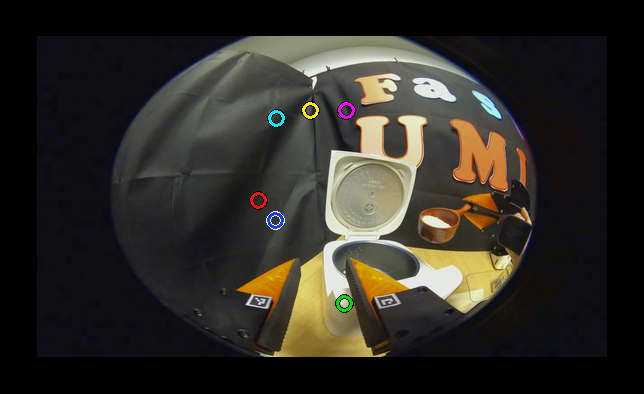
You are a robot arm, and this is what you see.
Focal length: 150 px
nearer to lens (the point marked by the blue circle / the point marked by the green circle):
point marked by the green circle
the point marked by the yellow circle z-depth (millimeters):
742
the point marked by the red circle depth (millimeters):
553
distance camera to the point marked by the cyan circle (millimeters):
569
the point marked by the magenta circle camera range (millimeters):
642
